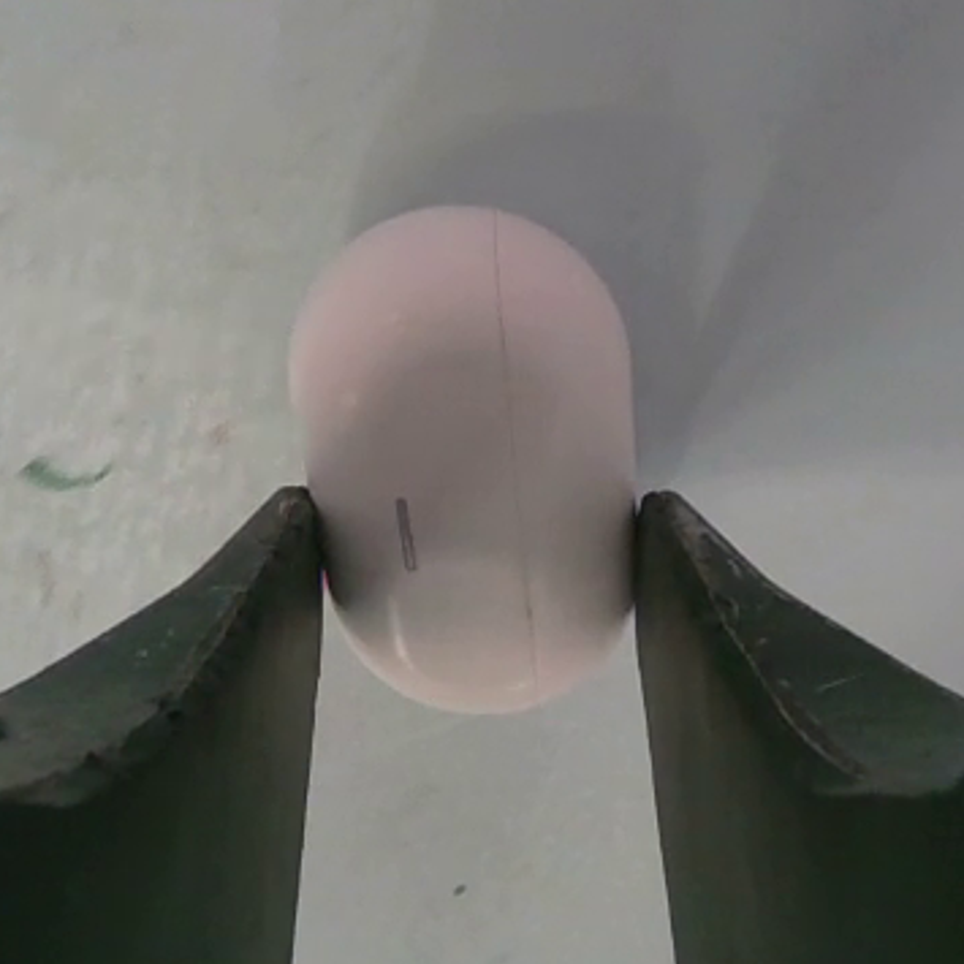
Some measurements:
Query: Do you know how wide the white pod at <462, 378> is, in centimetres? Write numbers in words.
Result: four centimetres
